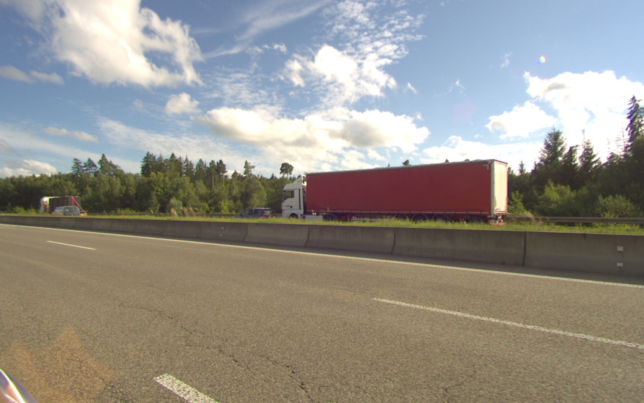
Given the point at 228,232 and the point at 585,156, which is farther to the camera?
the point at 585,156

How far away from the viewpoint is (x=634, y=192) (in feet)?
165

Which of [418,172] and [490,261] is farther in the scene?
[418,172]

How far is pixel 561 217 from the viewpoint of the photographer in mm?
23941

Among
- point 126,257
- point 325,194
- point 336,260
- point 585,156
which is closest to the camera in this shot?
point 336,260

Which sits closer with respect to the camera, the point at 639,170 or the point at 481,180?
the point at 481,180

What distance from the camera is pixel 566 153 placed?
70.7 metres

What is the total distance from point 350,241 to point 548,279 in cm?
602

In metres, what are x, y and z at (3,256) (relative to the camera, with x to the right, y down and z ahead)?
(-10.36, 1.74, 12.11)

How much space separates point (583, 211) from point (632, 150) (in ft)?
48.2

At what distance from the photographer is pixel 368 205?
83.4ft

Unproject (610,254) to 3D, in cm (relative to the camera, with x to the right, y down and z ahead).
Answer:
(606, 107, 805)

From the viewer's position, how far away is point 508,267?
28.7 ft

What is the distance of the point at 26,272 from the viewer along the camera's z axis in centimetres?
894

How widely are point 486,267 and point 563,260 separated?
1.63m

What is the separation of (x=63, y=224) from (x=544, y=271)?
34.6 meters

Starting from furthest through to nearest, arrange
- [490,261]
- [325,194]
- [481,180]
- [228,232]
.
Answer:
[325,194]
[481,180]
[228,232]
[490,261]

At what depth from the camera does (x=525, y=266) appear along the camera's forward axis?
350 inches

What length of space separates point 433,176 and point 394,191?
2700 mm

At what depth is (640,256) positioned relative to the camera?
25.3ft

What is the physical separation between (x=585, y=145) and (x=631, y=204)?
23.2 metres

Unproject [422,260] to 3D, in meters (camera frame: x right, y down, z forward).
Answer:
(2.63, 1.51, 9.96)

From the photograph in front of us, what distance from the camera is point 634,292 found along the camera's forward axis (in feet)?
20.3
